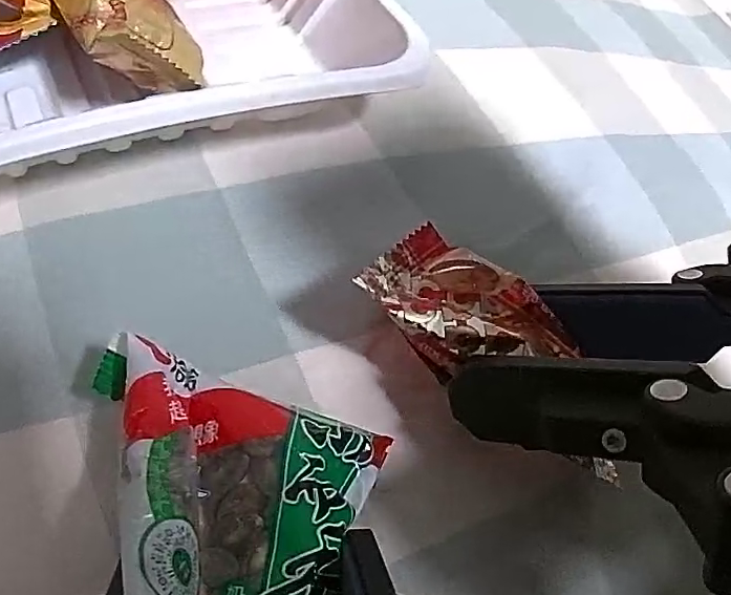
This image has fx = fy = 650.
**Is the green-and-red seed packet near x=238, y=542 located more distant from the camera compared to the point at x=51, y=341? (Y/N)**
N

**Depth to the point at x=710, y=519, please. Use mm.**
76 millimeters

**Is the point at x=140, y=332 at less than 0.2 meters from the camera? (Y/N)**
Y

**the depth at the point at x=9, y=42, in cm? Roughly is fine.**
16 centimeters

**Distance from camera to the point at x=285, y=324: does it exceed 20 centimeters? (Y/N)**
N

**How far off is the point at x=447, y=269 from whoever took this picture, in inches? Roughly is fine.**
6 inches

